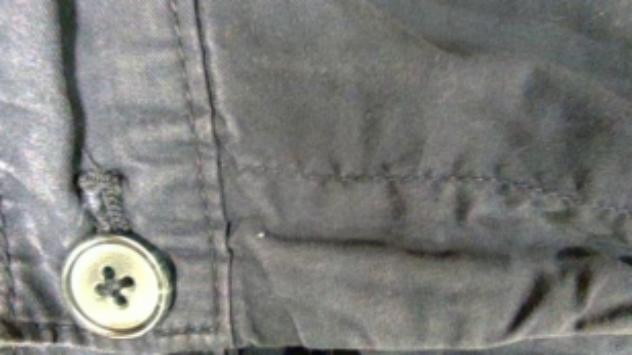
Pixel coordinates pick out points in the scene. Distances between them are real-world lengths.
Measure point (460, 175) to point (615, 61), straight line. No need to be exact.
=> 4 centimetres
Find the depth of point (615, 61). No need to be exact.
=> 9 centimetres
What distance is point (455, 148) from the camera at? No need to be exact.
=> 8 centimetres
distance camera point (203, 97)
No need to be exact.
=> 7 centimetres
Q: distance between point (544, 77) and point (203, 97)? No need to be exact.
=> 6 centimetres
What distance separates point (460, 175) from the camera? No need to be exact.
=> 8 centimetres
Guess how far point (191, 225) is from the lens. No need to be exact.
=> 7 centimetres
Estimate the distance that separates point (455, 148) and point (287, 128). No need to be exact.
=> 3 centimetres
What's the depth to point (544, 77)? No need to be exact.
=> 8 centimetres
